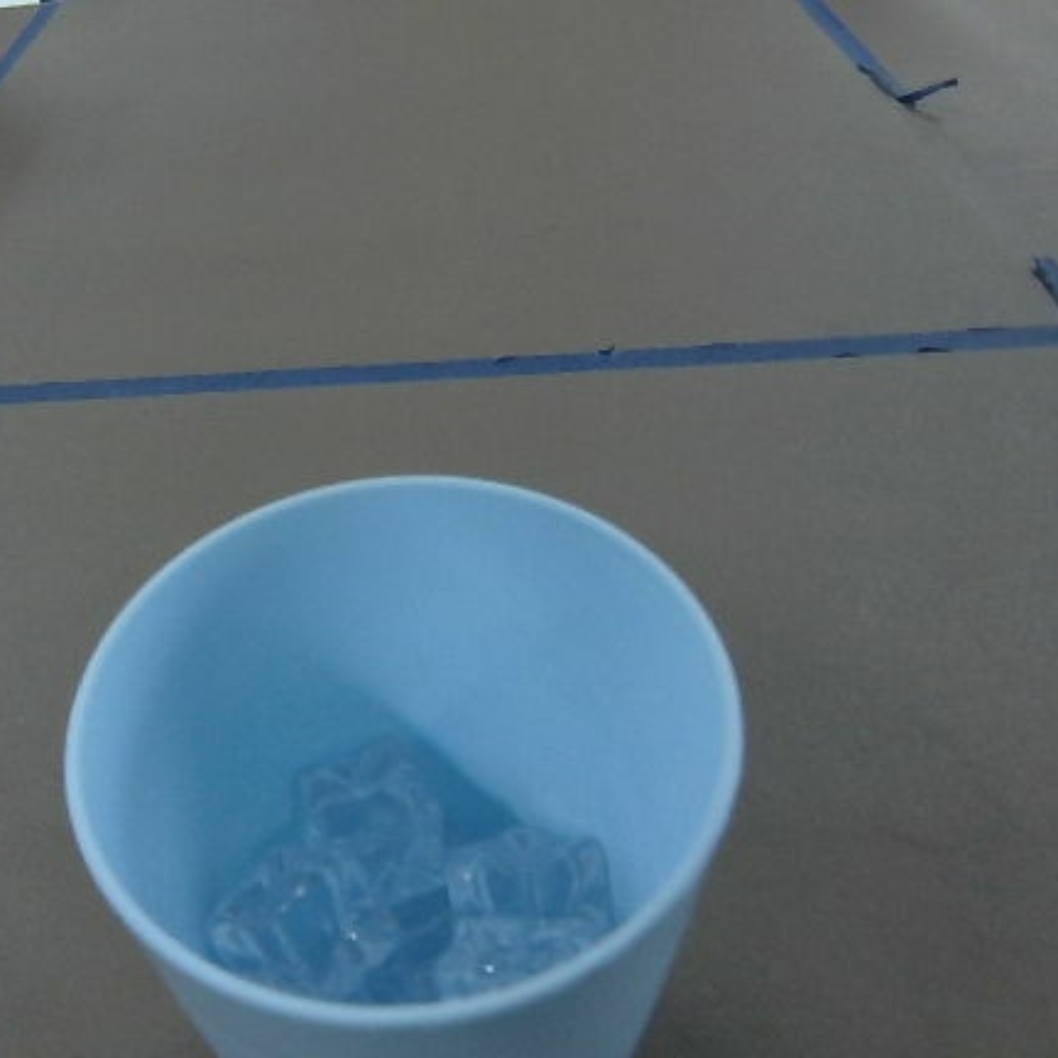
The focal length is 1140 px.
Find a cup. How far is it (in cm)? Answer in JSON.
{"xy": [476, 618], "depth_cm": 17.0}
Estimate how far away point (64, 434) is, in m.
0.328
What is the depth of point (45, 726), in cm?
24.5
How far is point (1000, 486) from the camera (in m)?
0.274
